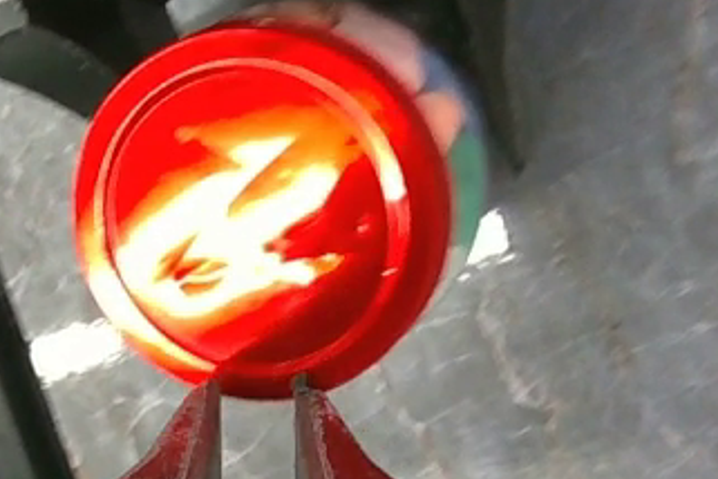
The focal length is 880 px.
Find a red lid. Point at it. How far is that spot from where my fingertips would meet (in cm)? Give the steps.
Where the fingertips would meet: at (257, 413), depth ≈ 14.9 cm
Red lid: at (265, 198), depth ≈ 13.9 cm
Ahead = object depth - fingertip depth = 13.9 - 14.9 = -1.0 cm
Right of the fingertips ≈ 0.1 cm
Down from the fingertips ≈ -3.5 cm
Total distance = √(ahead² + right² + down²) = √((-1.0)² + 0.1² + (-3.5)²) = 3.6 cm
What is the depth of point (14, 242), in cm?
33.4
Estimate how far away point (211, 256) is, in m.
0.144
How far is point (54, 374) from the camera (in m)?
0.343
